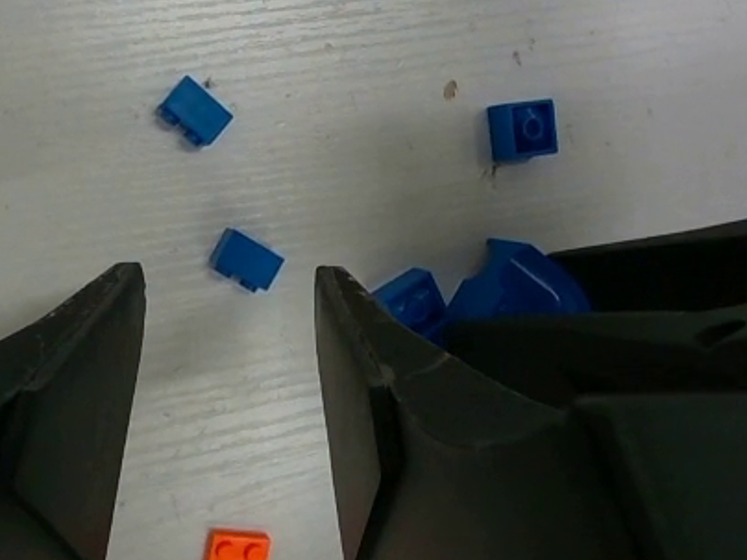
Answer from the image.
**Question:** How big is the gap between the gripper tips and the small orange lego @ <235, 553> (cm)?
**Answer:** 8.6 centimeters away.

